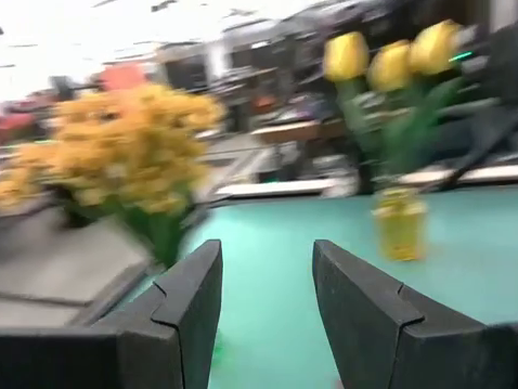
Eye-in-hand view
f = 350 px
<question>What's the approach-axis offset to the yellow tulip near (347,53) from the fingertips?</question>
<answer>40.3cm</answer>
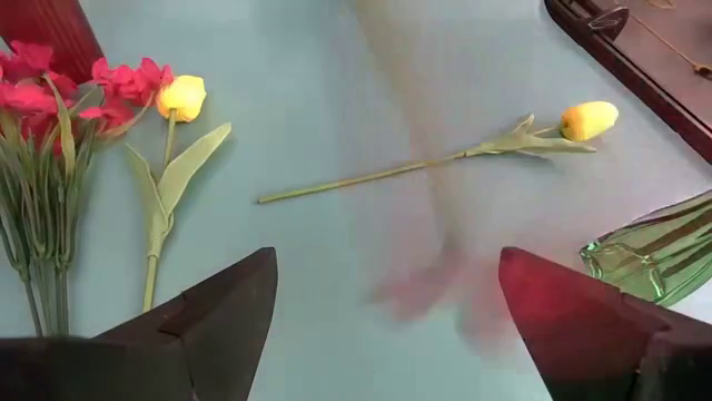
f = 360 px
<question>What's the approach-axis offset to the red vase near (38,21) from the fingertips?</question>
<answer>19.8cm</answer>
